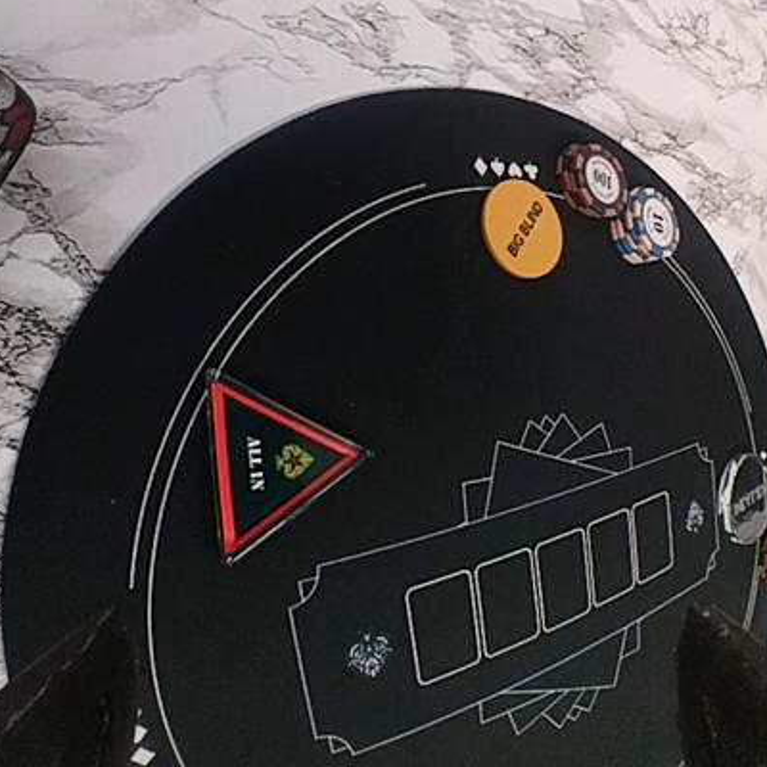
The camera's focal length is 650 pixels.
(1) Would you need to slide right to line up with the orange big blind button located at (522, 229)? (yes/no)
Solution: yes
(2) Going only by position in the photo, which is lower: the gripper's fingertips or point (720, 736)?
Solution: point (720, 736)
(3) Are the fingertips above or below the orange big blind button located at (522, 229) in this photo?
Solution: below
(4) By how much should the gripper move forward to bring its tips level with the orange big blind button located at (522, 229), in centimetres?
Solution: about 23.3 cm
